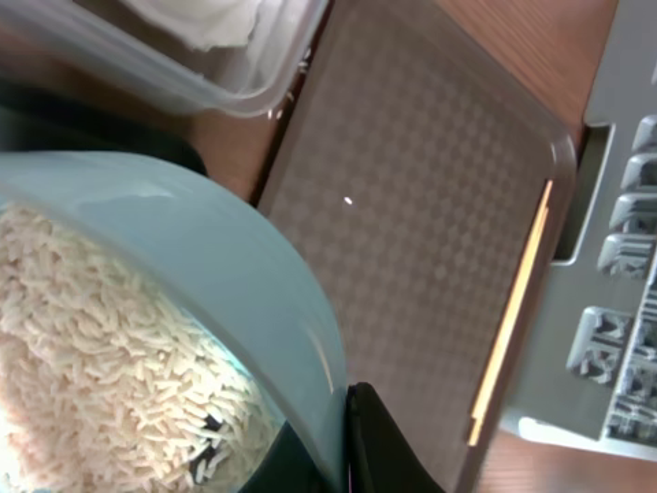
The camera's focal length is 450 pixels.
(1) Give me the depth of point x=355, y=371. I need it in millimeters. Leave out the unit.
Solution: 342
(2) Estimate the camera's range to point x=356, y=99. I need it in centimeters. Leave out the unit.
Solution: 31.6
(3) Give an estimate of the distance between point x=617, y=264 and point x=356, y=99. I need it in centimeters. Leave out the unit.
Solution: 28.0
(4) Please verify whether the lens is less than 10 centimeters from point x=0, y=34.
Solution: nope
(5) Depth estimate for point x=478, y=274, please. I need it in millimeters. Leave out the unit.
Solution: 398
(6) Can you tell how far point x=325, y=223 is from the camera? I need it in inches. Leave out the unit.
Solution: 12.4
